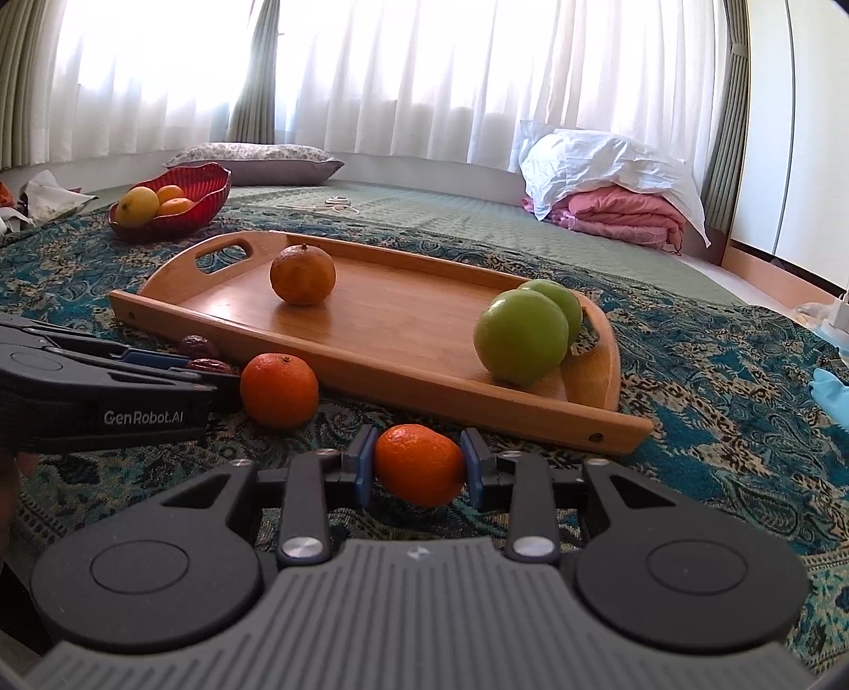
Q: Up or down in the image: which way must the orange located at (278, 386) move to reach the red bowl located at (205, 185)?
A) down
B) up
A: B
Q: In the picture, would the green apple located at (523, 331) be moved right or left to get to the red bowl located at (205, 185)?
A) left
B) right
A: A
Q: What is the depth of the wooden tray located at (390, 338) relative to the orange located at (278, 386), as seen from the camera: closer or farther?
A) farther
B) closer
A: A
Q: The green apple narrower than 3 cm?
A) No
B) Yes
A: A
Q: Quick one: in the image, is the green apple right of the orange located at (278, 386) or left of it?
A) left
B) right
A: B
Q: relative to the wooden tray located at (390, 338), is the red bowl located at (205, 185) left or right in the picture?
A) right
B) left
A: B
